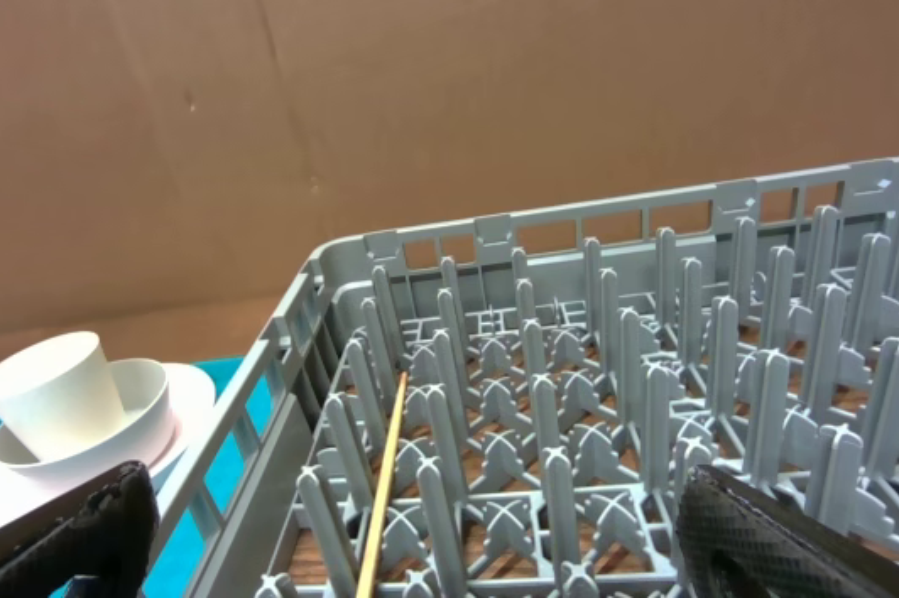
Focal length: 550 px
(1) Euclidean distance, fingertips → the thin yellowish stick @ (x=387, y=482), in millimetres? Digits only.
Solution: 225
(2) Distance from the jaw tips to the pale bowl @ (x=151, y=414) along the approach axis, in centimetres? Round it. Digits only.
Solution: 24
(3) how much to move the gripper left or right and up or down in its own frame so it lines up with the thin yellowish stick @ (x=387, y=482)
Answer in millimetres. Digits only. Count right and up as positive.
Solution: -16, -154
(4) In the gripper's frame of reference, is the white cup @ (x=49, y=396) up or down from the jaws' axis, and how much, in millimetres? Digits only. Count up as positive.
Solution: -139
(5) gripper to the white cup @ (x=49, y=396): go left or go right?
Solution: left
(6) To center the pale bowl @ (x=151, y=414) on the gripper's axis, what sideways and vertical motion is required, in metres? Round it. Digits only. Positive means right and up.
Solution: -0.19, -0.17
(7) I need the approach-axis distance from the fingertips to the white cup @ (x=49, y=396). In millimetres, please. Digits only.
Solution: 222
